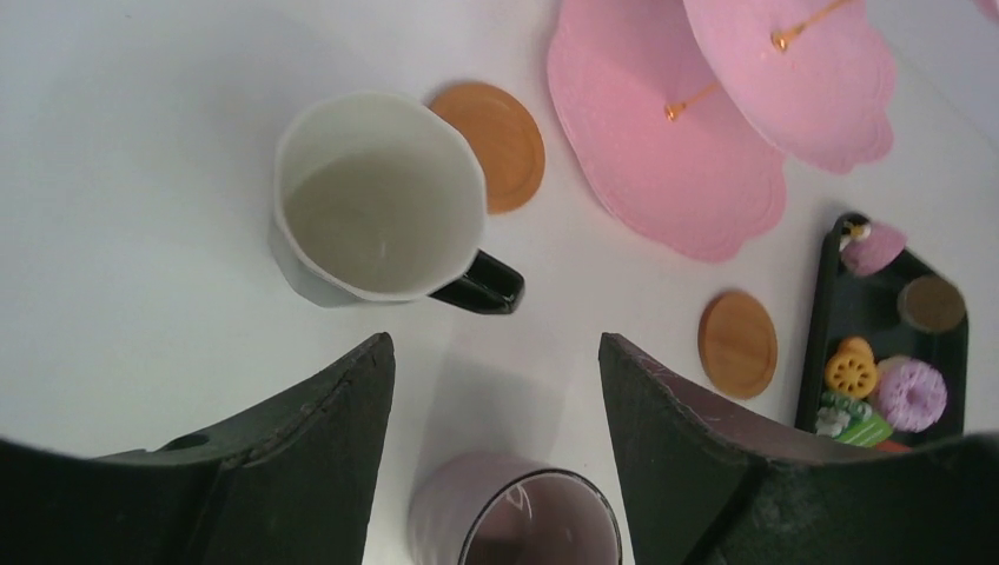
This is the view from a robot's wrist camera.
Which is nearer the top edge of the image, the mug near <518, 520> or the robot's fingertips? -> the robot's fingertips
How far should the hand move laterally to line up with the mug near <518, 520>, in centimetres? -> right by 1.2
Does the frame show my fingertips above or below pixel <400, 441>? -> above
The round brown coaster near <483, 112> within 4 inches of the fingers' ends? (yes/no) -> no
